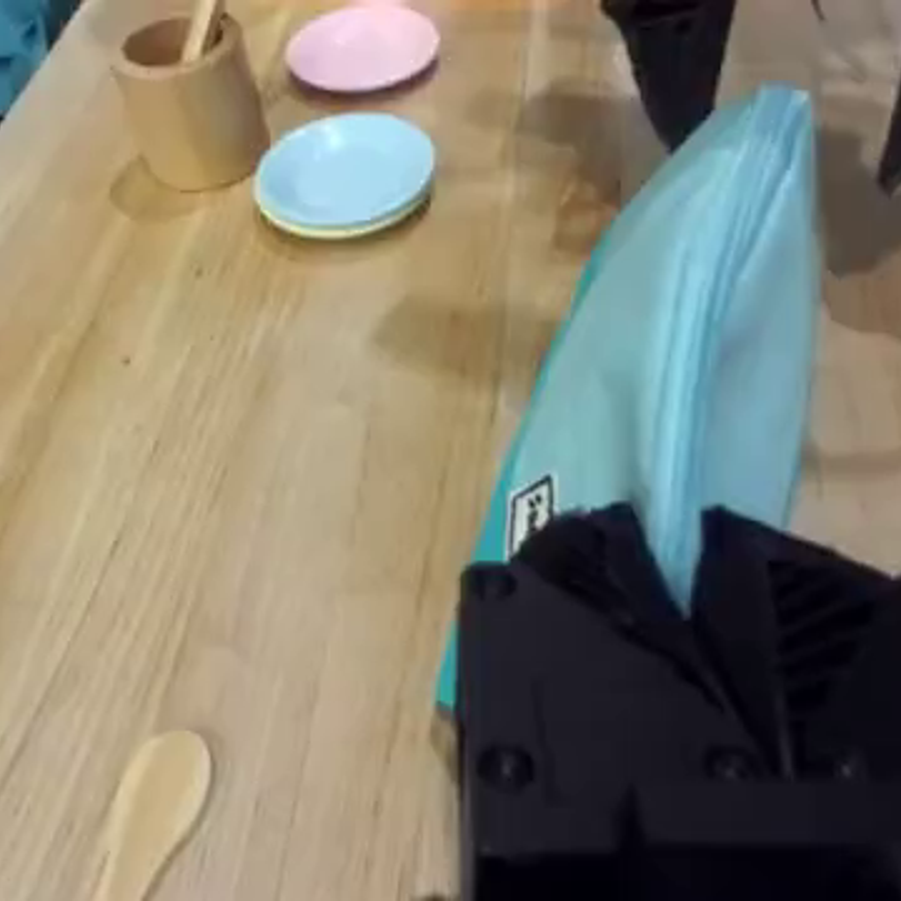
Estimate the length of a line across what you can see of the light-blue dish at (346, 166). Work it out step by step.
Actual size ≈ 7.8 cm
Edges: (257, 178), (434, 163)
Size in the image = √((434 − 257)² + (178 − 163)²) = 178 px
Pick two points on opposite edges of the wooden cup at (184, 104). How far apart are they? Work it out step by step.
Actual size ≈ 5.6 cm
Edges: (131, 119), (254, 85)
Size in the image = √((254 − 131)² + (119 − 85)²) = 128 px
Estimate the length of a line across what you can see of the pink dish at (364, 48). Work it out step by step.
Actual size ≈ 8.0 cm
Edges: (286, 57), (440, 40)
Size in the image = √((440 − 286)² + (57 − 40)²) = 155 px
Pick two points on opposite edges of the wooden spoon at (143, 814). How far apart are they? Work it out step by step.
Actual size ≈ 2.3 cm
Edges: (114, 803), (188, 833)
Size in the image = √((188 − 114)² + (833 − 803)²) = 80 px
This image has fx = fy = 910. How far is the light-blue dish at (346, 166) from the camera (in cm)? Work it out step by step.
Depth = focal length × actual size / size in the image = 910 × 7.8 / 178 = 39.9 cm
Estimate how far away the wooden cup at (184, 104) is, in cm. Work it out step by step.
Depth = focal length × actual size / size in the image = 910 × 5.6 / 128 = 39.8 cm
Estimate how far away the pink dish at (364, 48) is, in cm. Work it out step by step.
Depth = focal length × actual size / size in the image = 910 × 8.0 / 155 = 47.0 cm
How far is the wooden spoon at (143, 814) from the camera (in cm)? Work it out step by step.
Depth = focal length × actual size / size in the image = 910 × 2.3 / 80 = 26.2 cm
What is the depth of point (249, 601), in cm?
28.7
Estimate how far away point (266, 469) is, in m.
0.319
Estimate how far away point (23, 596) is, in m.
0.295
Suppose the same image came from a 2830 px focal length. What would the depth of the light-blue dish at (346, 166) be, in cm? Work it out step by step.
Depth = focal length × actual size / size in the image = 2830 × 7.8 / 178 = 124.0 cm
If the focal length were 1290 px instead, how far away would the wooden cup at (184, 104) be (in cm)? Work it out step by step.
Depth = focal length × actual size / size in the image = 1290 × 5.6 / 128 = 56.4 cm
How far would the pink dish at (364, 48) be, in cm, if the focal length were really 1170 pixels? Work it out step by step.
Depth = focal length × actual size / size in the image = 1170 × 8.0 / 155 = 60.4 cm
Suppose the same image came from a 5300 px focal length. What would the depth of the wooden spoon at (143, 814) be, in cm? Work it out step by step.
Depth = focal length × actual size / size in the image = 5300 × 2.3 / 80 = 152.4 cm
